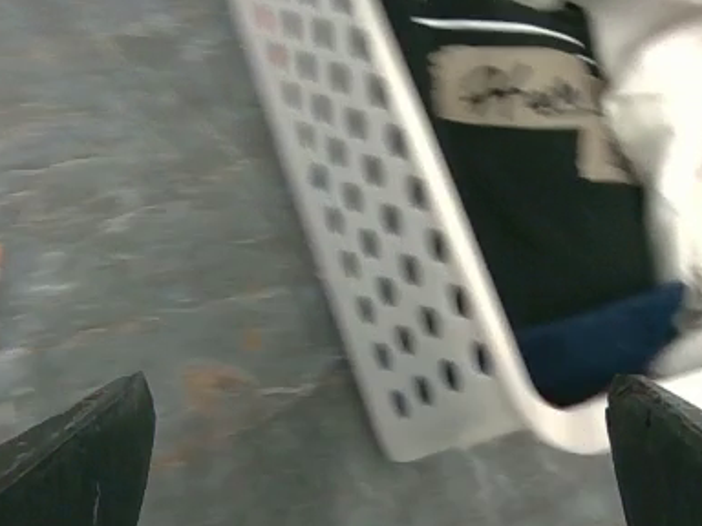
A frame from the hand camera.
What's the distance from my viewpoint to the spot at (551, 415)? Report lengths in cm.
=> Roughly 17.1 cm.
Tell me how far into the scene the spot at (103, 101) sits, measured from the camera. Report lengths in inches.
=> Roughly 10.0 in.
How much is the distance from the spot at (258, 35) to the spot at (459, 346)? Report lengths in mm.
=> Roughly 136 mm.
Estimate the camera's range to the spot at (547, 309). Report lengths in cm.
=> Roughly 20.8 cm.
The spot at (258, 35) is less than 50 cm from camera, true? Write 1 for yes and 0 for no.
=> 1
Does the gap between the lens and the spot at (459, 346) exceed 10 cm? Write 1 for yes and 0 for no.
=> 1
